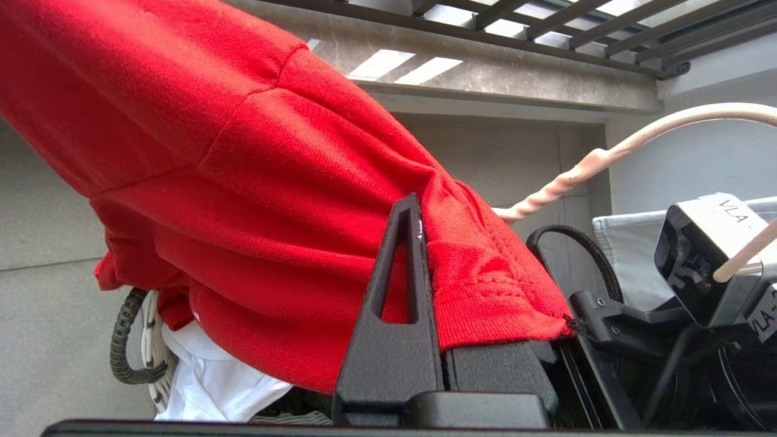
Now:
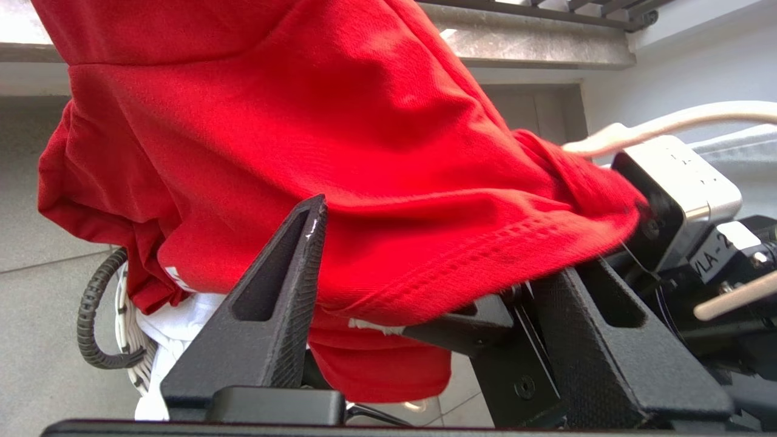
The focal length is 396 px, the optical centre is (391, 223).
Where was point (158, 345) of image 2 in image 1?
[178, 360]
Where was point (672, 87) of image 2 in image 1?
[699, 136]
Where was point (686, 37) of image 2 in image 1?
[717, 89]
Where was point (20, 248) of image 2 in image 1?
[48, 244]
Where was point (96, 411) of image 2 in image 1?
[102, 414]
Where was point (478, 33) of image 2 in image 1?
[514, 71]
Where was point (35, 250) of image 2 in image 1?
[62, 247]
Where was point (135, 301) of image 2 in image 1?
[163, 317]
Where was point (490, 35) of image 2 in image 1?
[526, 74]
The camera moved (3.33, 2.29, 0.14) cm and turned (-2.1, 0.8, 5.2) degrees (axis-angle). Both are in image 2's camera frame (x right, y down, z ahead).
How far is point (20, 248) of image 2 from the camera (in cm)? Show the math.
Match in image 1: (48, 244)
Lens distortion: small
Without the rotation = (48, 244) rotated by (2.1, -0.8, -5.2) degrees = (42, 261)
Parallax in x = 42 - 20 = 22 px
Pixels from centre = 42 - 391 = -349 px
Depth = (focal length × move right - pixels from centre × move ahead) / parallax = (396 × 3.33 - (-349) × 0.14) / 22 = (1318.68 - (-48.86)) / 22 = 1367.54 / 22 = 62.2 cm
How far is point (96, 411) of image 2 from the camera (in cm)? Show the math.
Match in image 1: (102, 414)
Lens distortion: small
Without the rotation = (102, 414) rotated by (2.1, -0.8, -5.2) degrees = (117, 423)
Parallax in x = 117 - 96 = 21 px
Pixels from centre = 117 - 391 = -274 px
Depth = (focal length × move right - pixels from centre × move ahead) / parallax = (396 × 3.33 - (-274) × 0.14) / 21 = (1318.68 - (-38.36)) / 21 = 1357.04 / 21 = 64.6 cm
